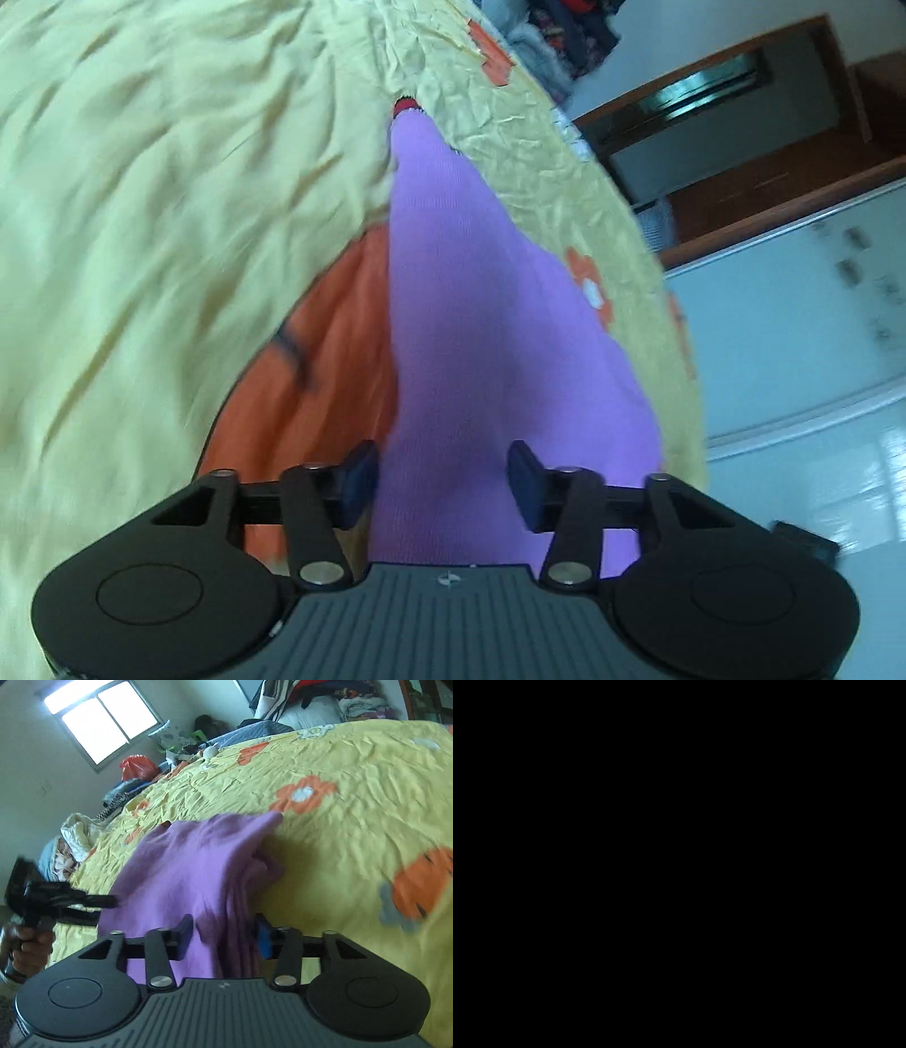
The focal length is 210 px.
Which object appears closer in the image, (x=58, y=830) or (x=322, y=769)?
(x=322, y=769)

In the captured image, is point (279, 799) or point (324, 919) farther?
point (279, 799)

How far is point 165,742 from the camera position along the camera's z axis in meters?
2.152

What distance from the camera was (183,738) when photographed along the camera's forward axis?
7.278 feet

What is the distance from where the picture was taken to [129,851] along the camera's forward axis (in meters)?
0.501

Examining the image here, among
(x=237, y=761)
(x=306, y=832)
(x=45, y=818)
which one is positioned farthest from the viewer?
(x=45, y=818)

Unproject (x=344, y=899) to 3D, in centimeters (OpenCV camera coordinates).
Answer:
(10.1, 2.6, 15.7)

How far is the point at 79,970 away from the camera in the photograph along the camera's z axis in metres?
0.051

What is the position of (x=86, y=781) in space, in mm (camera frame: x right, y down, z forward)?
(-1515, -958, 1805)

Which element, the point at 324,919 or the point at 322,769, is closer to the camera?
the point at 324,919

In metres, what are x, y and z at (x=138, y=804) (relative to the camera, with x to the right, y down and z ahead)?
(-0.344, -0.255, 0.766)

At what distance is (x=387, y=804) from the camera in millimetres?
188

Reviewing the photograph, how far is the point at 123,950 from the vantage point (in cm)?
7.6

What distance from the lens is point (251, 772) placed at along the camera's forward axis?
0.440 m

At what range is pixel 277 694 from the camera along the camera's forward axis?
1210mm

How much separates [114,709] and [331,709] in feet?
7.803

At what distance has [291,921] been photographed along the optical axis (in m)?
0.173

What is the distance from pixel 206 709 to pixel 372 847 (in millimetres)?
3176

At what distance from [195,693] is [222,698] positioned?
1.469ft

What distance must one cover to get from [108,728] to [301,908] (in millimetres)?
2755

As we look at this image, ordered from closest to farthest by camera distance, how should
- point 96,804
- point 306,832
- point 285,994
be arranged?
point 285,994
point 306,832
point 96,804

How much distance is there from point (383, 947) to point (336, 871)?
8.6cm
